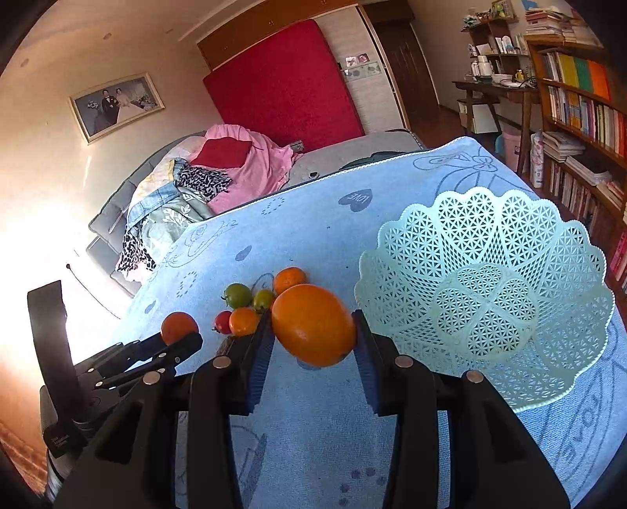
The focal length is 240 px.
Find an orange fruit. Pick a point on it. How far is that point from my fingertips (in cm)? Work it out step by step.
Where the fingertips would meet: at (312, 323), depth ≈ 12.9 cm
Orange fruit: at (312, 322), depth ≈ 10.0 cm
Ahead = object depth - fingertip depth = 10.0 - 12.9 = -2.9 cm
Right of the fingertips ≈ 0.0 cm
Down from the fingertips ≈ -0.9 cm
Distance = √(ahead² + right² + down²) = √((-2.9)² + 0.0² + (-0.9)²) = 3.0 cm
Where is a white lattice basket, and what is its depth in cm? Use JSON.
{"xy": [484, 281], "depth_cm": 18.0}
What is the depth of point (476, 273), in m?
0.192
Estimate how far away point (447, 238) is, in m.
0.214
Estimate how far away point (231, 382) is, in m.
0.068
